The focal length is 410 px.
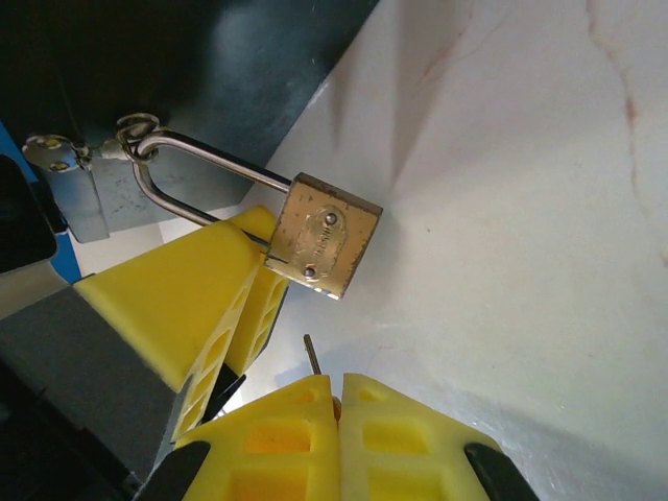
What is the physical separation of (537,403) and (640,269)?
3.9 cm

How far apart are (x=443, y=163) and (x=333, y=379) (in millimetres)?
124

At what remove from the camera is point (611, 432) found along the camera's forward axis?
2.96 inches

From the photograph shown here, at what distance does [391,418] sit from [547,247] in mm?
43

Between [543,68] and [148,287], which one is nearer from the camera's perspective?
[543,68]

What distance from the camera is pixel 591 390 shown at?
0.08 meters

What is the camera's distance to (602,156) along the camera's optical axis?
0.06 m

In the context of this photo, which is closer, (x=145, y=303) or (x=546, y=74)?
(x=546, y=74)

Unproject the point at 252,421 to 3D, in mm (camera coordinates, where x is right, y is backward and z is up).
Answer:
(-14, -71, -29)

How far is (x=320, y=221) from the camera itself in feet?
0.36

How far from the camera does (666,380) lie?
0.212 ft

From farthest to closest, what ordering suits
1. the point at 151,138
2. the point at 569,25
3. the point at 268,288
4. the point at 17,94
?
the point at 268,288 > the point at 151,138 > the point at 17,94 > the point at 569,25

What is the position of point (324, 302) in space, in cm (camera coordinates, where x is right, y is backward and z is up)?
(-0.3, -17.3, -2.2)

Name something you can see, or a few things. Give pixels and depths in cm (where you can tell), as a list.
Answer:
- padlock [323, 247]: 11.2 cm
- pale table [521, 261]: 8.2 cm
- key [310, 353]

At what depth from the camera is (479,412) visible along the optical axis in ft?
0.35

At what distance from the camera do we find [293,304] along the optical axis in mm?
207

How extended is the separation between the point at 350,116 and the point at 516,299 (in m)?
0.07

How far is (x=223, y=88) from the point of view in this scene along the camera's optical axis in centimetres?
10.9
